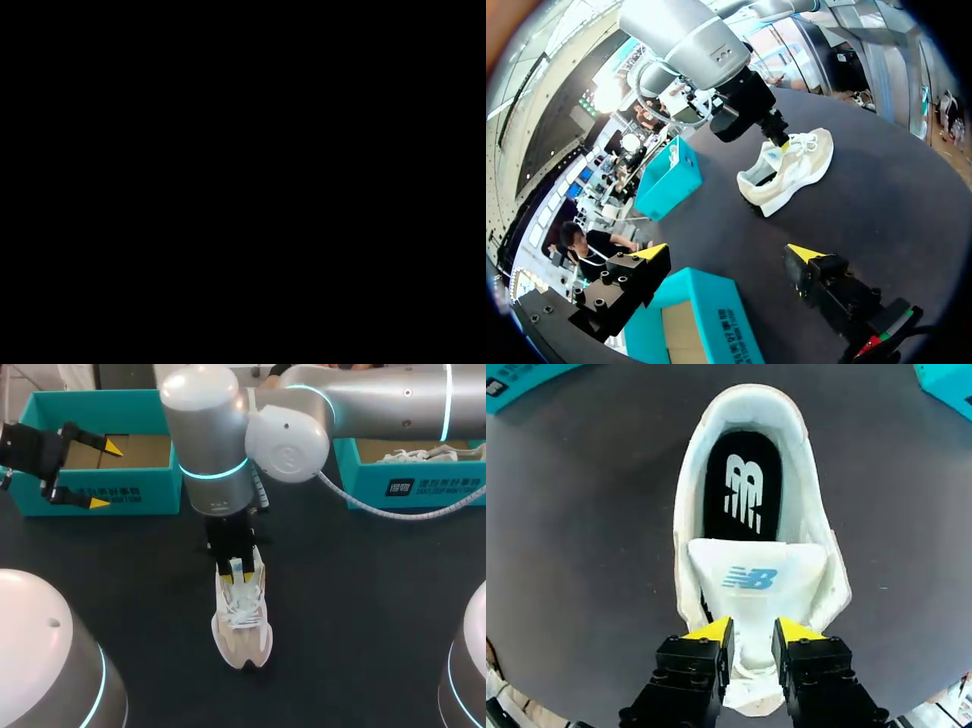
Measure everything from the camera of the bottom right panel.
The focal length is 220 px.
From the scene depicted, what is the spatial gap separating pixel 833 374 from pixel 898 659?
0.420 m

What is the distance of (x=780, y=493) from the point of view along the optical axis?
0.161m

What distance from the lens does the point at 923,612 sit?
22.7cm

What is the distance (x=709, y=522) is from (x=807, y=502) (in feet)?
0.249

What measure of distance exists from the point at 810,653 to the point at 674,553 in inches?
6.58

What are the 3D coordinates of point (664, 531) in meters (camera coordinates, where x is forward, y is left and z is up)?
(0.211, 0.064, 0.014)

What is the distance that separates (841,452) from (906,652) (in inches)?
12.53

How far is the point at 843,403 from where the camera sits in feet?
0.614

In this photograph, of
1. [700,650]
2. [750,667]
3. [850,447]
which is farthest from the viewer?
[850,447]

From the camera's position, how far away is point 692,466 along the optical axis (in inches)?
4.69

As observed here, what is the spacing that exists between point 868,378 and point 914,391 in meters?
0.093

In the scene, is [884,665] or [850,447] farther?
[884,665]

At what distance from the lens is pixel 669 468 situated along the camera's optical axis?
0.202 meters

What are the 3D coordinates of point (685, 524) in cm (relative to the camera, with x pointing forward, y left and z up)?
(12.5, 2.4, 1.2)

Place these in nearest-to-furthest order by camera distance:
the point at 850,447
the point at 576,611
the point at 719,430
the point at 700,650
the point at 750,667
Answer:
the point at 700,650 → the point at 719,430 → the point at 750,667 → the point at 850,447 → the point at 576,611

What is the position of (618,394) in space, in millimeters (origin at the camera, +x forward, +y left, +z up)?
(187, 133, 169)

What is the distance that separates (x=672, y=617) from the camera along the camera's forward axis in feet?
0.741

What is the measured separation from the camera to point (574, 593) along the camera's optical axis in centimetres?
22.4

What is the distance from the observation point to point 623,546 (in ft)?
0.702

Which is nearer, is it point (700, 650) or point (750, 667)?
point (700, 650)

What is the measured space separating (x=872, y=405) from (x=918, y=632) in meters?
0.338

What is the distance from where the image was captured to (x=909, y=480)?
199 mm

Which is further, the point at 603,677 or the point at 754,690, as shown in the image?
the point at 603,677
